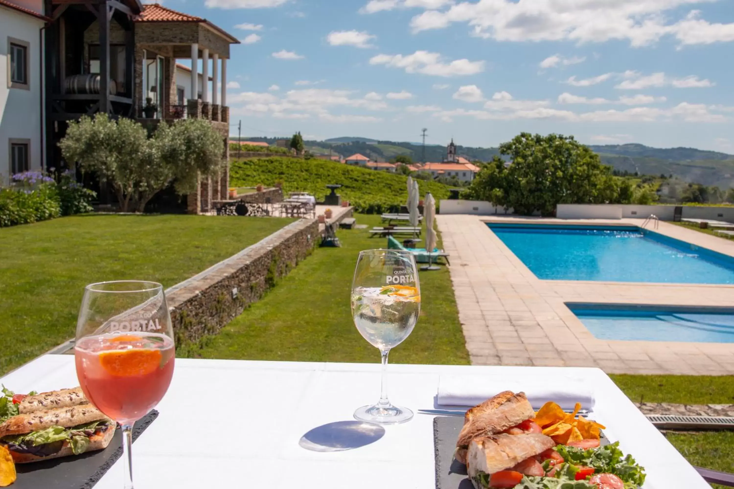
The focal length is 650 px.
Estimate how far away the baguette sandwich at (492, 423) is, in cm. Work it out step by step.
Endpoints: (455, 455), (530, 404)
Real span ≈ 18.8 cm
Span in the image = √((530 - 455)² + (455 - 404)²) = 91 px
Depth = focal length · real span / span in the image = 650 · 18.8 / 91 = 134.3 cm
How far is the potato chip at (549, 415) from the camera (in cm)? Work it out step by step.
Endpoints: (559, 405), (539, 426)
Real span ≈ 6.3 cm
Span in the image = √((559 - 539)² + (426 - 405)²) = 29 px
Depth = focal length · real span / span in the image = 650 · 6.3 / 29 = 141.2 cm
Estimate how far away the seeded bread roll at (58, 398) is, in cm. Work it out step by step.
Endpoints: (18, 406), (85, 396)
Real span ≈ 15.4 cm
Span in the image = √((85 - 18)² + (406 - 396)²) = 68 px
Depth = focal length · real span / span in the image = 650 · 15.4 / 68 = 147.2 cm
